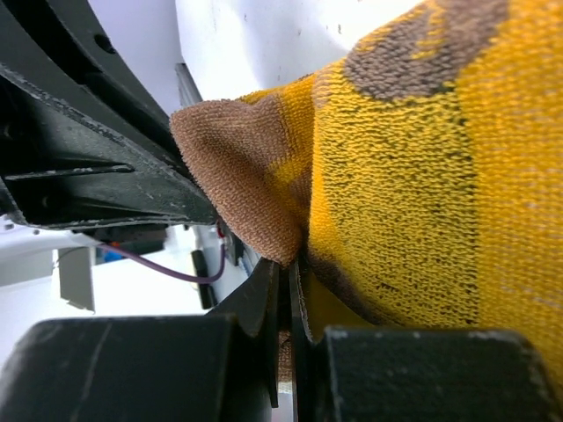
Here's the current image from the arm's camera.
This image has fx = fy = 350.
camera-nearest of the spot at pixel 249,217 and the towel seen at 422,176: The towel seen at 422,176
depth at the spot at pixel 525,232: 0.06m
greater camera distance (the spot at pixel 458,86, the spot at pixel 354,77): The spot at pixel 354,77
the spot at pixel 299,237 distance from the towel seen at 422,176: 0.06m
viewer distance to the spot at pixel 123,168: 0.13m
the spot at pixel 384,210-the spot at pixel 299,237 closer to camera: The spot at pixel 384,210
